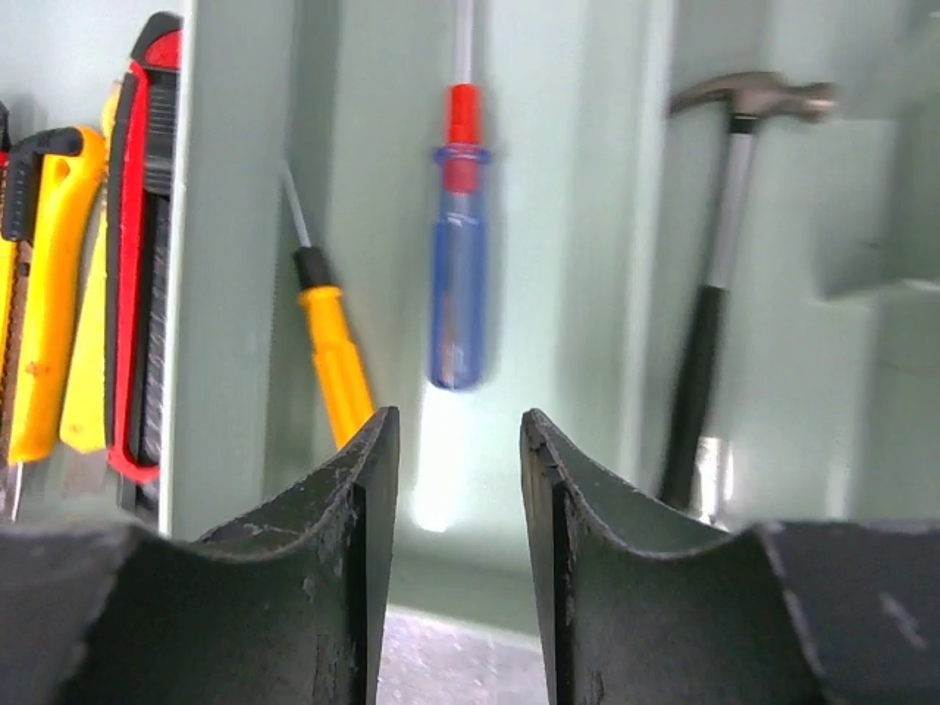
Q: The yellow-handled screwdriver near (338,363) is on the left or the right of the end effector?
A) left
B) right
A: A) left
Q: How far in the gripper's pointing direction does the black ribbed tool handle near (693,388) lie beyond the fingertips?
A) 39.5 cm
B) 20.5 cm
C) 76.1 cm
D) 10.6 cm
A: D) 10.6 cm
Q: Forward gap along the gripper's pointing direction between gripper tips and the blue screwdriver near (458,275)?
A) 8.6 cm
B) 5.9 cm
C) 4.1 cm
A: A) 8.6 cm
Q: sideways offset the black ribbed tool handle near (693,388) vs gripper
A) 13.0 cm to the right
B) 13.0 cm to the left
A: A) 13.0 cm to the right
Q: How far must the jaws travel forward to reach the level of the yellow-handled screwdriver near (338,363)?
A) 7.0 cm
B) 4.2 cm
A: A) 7.0 cm
